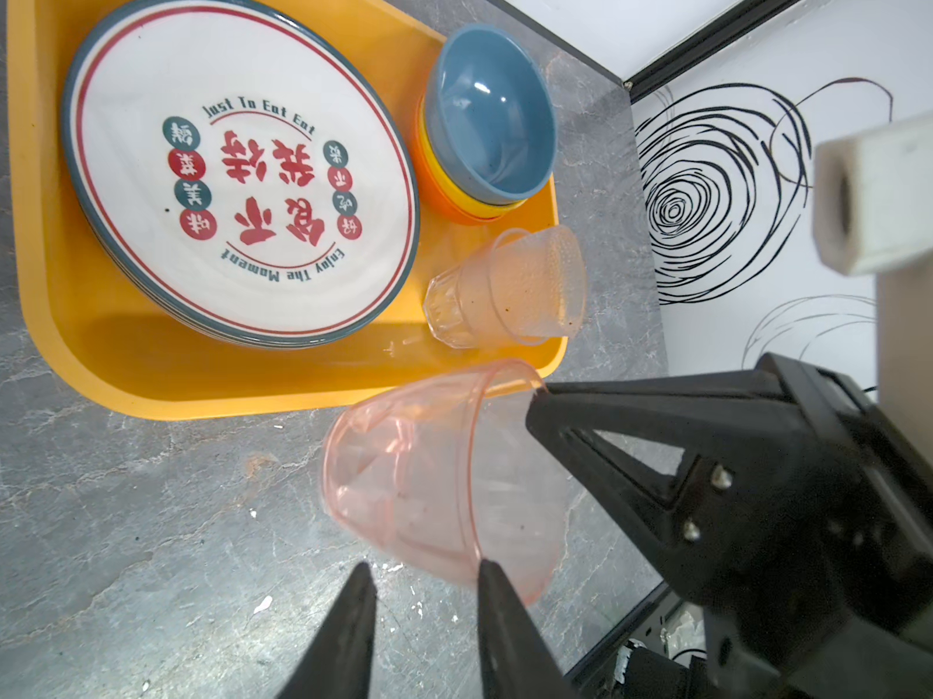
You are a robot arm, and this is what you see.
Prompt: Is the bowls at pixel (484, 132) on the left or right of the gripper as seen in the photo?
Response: right

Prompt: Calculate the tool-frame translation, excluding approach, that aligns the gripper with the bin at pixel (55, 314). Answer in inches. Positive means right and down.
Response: -5.8, -1.2

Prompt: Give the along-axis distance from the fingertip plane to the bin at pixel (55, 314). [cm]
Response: 8.8

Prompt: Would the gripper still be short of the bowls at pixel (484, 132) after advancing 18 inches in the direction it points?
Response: No.

